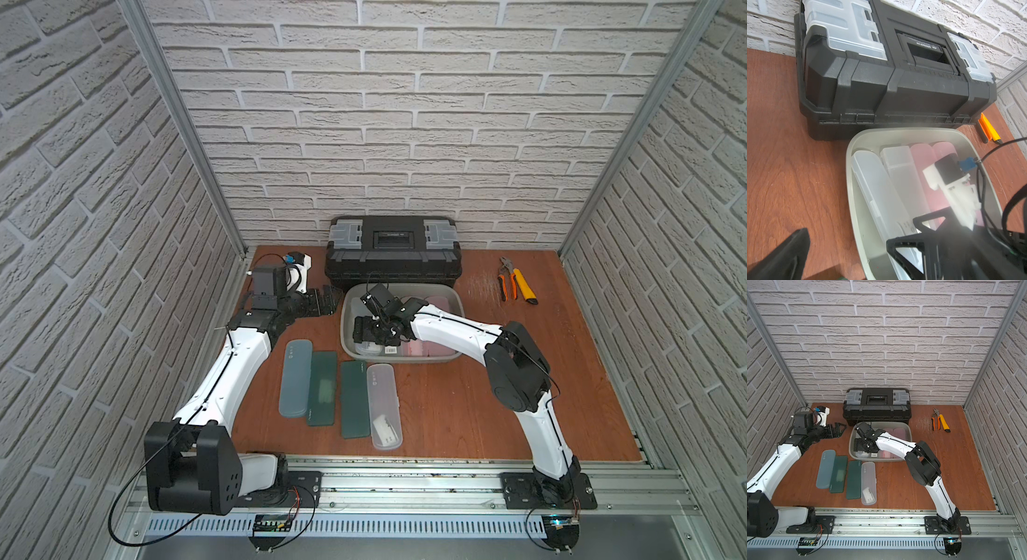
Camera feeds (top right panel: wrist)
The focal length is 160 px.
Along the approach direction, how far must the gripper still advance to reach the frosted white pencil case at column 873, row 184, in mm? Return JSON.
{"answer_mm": 171}

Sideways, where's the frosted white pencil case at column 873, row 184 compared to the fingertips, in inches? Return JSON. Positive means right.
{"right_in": -0.8}

